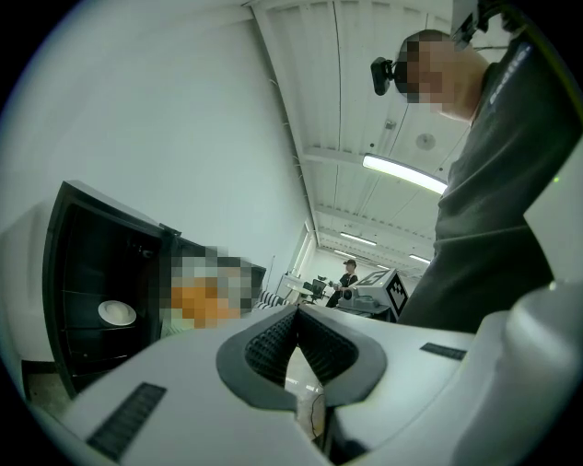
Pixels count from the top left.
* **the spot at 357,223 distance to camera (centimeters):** 322.6
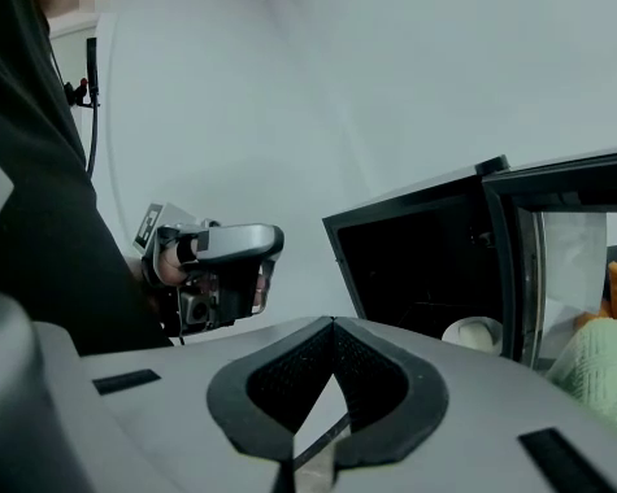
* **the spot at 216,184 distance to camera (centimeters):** 65.1
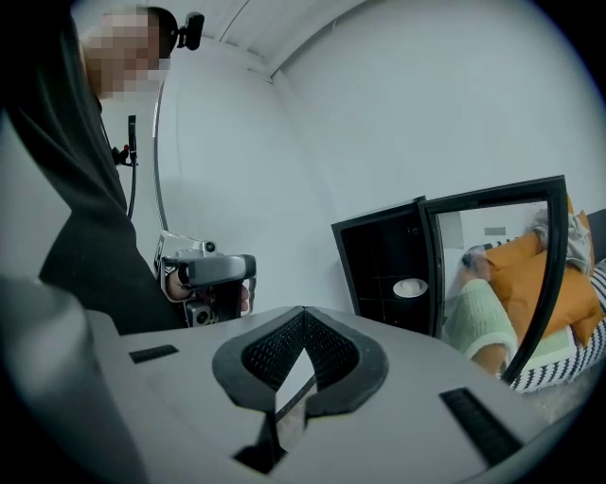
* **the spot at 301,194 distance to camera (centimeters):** 99.6
